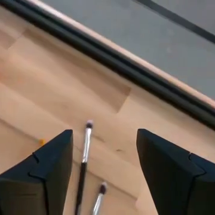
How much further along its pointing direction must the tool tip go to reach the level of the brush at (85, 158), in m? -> 0.097 m
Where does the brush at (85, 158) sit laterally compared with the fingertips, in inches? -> 0.7 in left
